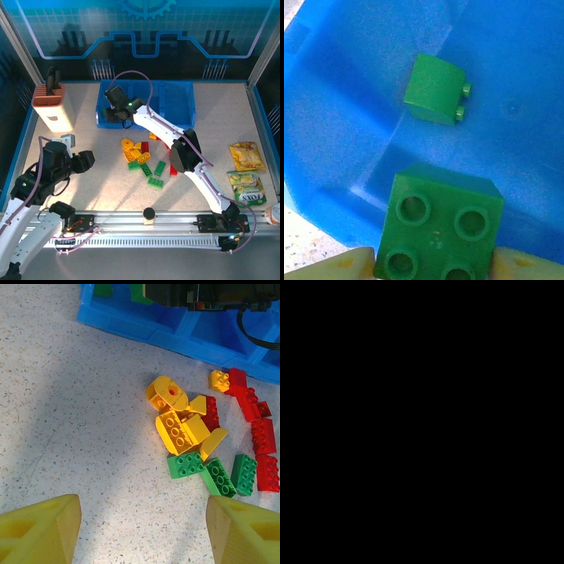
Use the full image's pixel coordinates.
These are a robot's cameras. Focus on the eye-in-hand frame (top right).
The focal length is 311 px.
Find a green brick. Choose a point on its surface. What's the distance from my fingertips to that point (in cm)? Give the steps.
Where the fingertips would meet: at (432, 262), depth ≈ 9.3 cm
Green brick: at (440, 237), depth ≈ 8.6 cm
Ahead = object depth − fingertip depth = 8.6 − 9.3 = -0.7 cm
Right of the fingertips ≈ 0.2 cm
Down from the fingertips ≈ -1.0 cm
Distance = √(ahead² + right² + down²) = √((-0.7)² + 0.2² + (-1.0)²) = 1.2 cm
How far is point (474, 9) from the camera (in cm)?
21.7
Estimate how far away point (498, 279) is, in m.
0.081
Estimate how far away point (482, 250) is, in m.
0.085
